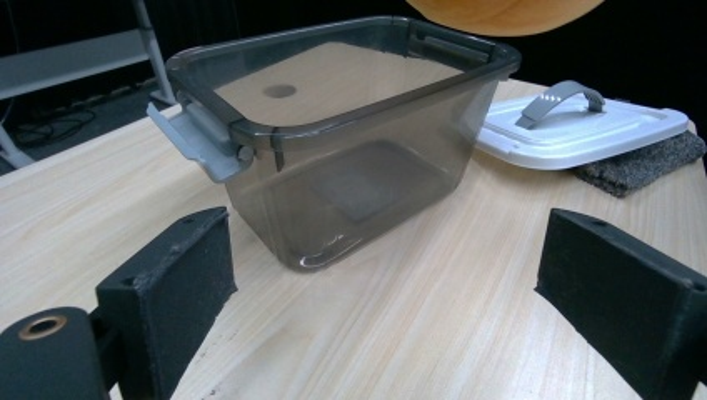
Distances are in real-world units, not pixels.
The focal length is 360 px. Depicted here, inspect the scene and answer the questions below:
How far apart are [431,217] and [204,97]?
0.21 metres

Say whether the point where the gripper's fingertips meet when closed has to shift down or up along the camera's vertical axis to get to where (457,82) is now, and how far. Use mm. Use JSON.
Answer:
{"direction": "up", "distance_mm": 83}

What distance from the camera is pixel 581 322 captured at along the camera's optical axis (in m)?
0.08

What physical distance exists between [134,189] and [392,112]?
0.908 ft

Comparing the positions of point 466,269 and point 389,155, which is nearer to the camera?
point 389,155

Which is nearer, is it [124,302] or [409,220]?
[124,302]

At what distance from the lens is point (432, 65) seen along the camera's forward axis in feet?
1.15

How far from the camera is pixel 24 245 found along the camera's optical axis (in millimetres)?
289

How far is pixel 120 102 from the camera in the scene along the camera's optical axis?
2.03m

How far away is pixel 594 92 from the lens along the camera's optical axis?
0.40 metres

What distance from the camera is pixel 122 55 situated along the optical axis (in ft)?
5.84

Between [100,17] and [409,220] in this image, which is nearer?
[409,220]

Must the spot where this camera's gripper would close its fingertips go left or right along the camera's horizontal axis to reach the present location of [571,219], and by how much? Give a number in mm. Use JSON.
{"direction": "right", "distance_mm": 38}

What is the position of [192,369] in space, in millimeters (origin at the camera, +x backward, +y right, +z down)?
(-213, -95, 101)

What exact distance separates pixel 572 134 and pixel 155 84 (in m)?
2.41

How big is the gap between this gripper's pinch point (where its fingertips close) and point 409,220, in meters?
0.21

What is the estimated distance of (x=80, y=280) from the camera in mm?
263

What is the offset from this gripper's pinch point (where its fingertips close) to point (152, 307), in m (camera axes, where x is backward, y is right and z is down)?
(0.057, -0.042, 0.010)

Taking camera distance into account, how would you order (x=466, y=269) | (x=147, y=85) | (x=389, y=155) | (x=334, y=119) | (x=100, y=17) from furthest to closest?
(x=147, y=85) > (x=100, y=17) > (x=466, y=269) > (x=389, y=155) > (x=334, y=119)

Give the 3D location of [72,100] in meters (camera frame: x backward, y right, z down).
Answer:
(-1.951, -1.522, -0.538)

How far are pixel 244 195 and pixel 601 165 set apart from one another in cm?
34.2

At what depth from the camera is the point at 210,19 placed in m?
2.13

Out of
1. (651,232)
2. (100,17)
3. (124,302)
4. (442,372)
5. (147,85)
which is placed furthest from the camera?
(147,85)

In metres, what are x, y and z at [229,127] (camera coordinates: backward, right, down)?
(-0.182, -0.062, -0.036)

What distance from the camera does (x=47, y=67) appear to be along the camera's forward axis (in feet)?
5.21

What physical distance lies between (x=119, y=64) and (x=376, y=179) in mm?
2041

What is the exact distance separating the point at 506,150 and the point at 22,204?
0.46 m
